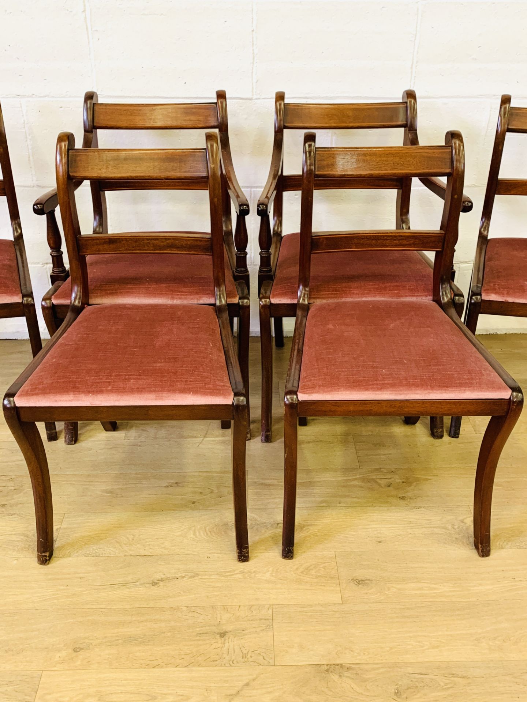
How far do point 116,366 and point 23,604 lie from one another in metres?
0.57

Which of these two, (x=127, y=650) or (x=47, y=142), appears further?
(x=47, y=142)

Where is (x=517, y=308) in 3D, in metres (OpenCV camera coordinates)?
(0.73, -0.12, 1.68)

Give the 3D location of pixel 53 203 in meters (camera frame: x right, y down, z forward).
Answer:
(-0.61, -0.43, 1.70)

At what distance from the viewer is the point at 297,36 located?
1.99 meters

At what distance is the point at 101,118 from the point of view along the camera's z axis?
187 cm

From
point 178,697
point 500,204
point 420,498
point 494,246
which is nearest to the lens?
point 178,697

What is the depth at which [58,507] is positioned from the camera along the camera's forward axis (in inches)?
62.6

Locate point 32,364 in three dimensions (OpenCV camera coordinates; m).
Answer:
(-0.53, 0.03, 1.34)

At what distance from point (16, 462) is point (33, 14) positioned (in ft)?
4.78

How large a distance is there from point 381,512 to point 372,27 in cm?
158

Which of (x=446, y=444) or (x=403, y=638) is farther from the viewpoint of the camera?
(x=446, y=444)

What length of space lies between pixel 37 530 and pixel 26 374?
1.26 feet

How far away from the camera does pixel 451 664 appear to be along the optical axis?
1.19 meters

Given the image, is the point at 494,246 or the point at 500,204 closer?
the point at 494,246

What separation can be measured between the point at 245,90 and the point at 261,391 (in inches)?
41.5

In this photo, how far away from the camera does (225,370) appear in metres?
1.32

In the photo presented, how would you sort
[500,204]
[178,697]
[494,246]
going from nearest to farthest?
[178,697] < [494,246] < [500,204]

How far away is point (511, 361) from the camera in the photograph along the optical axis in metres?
2.27

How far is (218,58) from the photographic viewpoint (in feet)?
6.60

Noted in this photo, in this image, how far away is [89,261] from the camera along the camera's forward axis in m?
1.77

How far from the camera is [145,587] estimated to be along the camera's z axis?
4.45ft

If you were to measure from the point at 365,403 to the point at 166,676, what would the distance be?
0.68 metres
